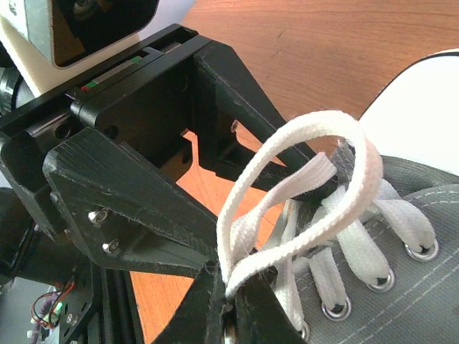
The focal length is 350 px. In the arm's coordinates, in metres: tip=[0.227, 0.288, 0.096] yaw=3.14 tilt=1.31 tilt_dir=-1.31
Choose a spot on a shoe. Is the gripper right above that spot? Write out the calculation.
Shoe: pixel (392, 270)
Spot straight below the gripper: (303, 309)
Error right in the picture ≈ 0.028 m
Error up in the picture ≈ 0.007 m
Picture right, in the arm's axes = (cos(yaw), sin(yaw)) = (cos(3.14), sin(3.14)) = (-1.000, 0.002)
Picture up, in the arm's axes = (-sin(yaw), cos(yaw)) = (-0.002, -1.000)
Move = error right · picture right + error up · picture up = 0.028 · (-1.000, 0.002) + 0.007 · (-0.002, -1.000) = (-0.028, -0.007) m
New position = tip + move = (0.227, 0.288) + (-0.028, -0.007) = (0.199, 0.281) m
Length of the move = √((-0.028)² + (-0.007)²) = 0.029 m
Lined up (within 0.02 m)? 0.029 ≥ 0.02, so no
